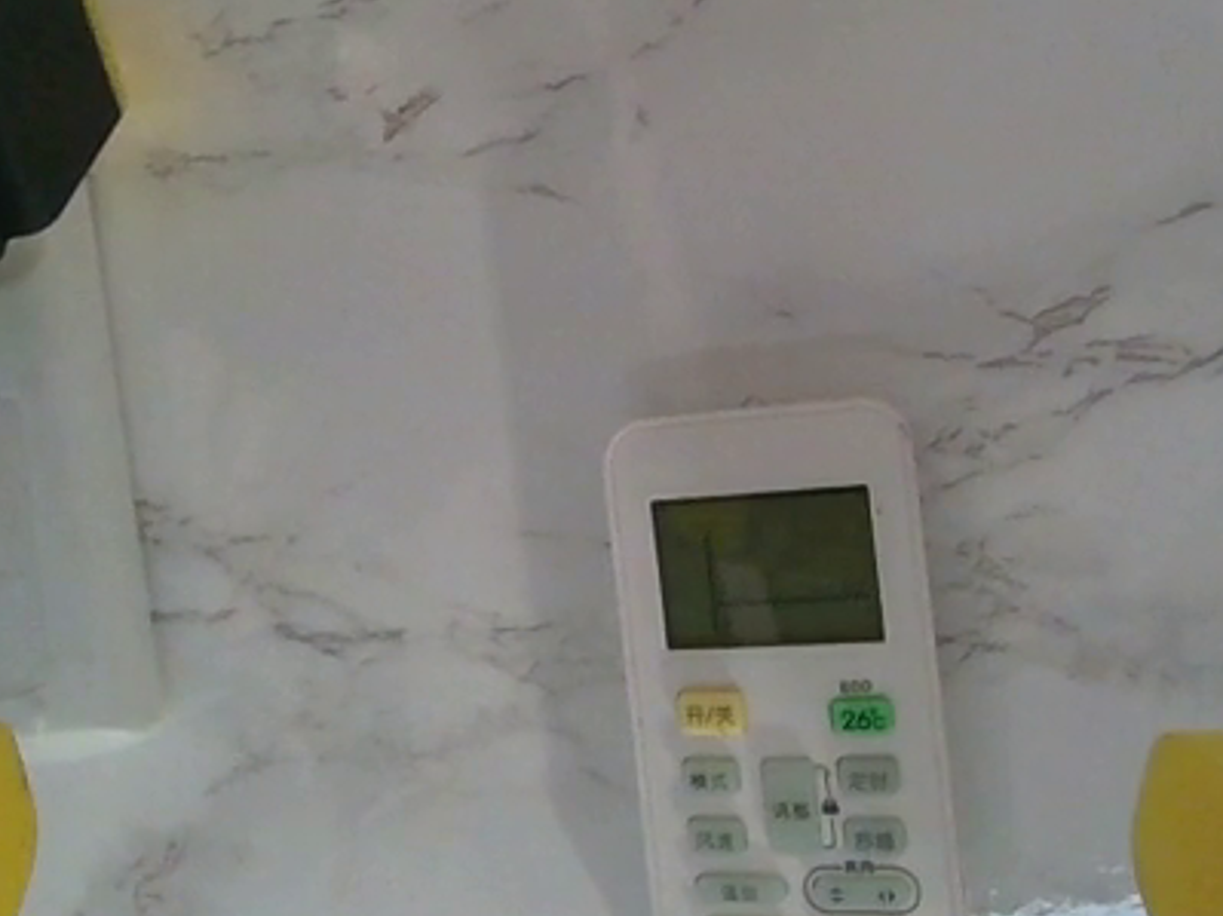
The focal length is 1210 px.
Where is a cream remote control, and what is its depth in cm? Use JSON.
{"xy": [764, 525], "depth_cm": 20.9}
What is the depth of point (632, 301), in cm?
23.2
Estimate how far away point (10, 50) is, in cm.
20.7
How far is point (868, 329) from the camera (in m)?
0.22
